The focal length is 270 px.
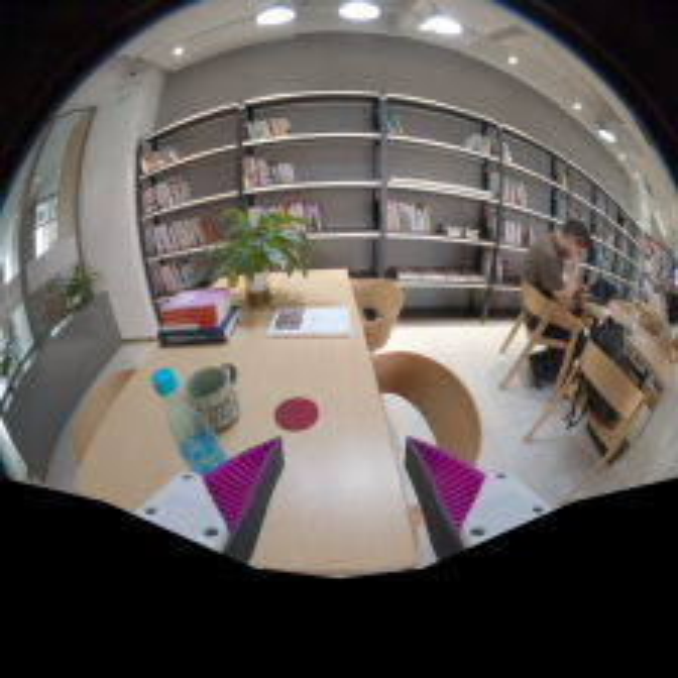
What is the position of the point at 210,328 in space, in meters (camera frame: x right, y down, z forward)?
(-0.384, -0.029, 0.717)

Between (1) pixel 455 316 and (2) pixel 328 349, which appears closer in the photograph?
(2) pixel 328 349

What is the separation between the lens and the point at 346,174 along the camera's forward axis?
1932 mm

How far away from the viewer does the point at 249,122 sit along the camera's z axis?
1.542 m

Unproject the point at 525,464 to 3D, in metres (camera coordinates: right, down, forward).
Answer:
(0.989, 0.677, 1.019)

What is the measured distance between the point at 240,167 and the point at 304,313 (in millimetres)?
1580

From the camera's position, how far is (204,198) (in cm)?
171.3

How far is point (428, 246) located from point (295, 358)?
2.099 meters

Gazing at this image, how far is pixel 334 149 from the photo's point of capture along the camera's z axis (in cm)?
181.1

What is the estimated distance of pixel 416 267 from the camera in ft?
7.732

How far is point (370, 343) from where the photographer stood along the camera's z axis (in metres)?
0.986

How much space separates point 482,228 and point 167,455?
2801mm

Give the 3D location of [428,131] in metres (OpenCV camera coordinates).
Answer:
(0.790, -1.850, 1.711)

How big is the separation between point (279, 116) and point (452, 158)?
158.6 centimetres

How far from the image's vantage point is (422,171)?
1.912m

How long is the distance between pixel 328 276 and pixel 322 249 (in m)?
1.128

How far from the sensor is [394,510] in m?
0.323

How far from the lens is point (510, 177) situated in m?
1.874

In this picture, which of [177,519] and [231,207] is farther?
[231,207]

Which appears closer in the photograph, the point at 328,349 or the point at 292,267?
the point at 328,349

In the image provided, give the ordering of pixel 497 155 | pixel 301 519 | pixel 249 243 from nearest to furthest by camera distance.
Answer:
pixel 301 519
pixel 249 243
pixel 497 155

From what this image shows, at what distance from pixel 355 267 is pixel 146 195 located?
7.102 ft

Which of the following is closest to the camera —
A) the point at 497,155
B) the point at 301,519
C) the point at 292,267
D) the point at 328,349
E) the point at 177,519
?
the point at 177,519
